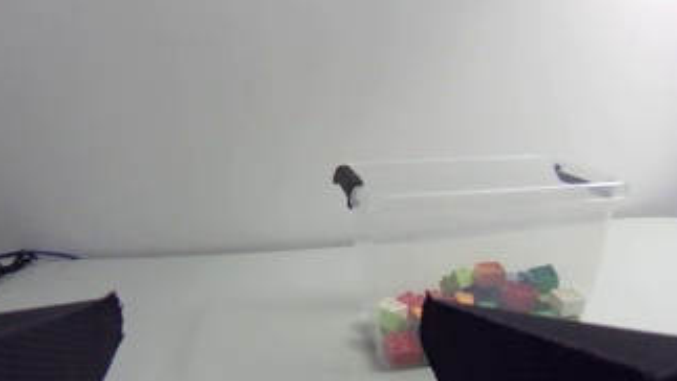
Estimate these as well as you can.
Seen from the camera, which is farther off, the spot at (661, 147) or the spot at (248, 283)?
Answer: The spot at (661, 147)
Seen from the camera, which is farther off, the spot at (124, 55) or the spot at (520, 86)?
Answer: The spot at (520, 86)
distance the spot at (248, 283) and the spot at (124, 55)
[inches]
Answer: 16.7 inches
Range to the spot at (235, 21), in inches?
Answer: 28.6 inches
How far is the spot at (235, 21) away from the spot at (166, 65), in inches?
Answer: 5.3 inches
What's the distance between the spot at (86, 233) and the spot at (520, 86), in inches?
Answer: 32.9 inches
